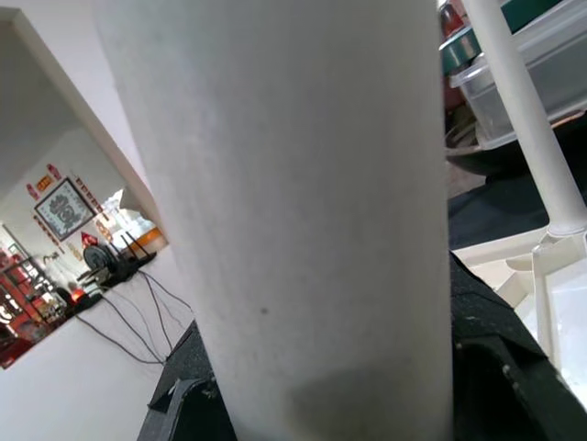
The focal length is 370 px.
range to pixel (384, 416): 57 millimeters.
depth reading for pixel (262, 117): 47 millimeters.
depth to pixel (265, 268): 54 millimeters.
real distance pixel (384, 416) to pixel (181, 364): 37 millimeters.
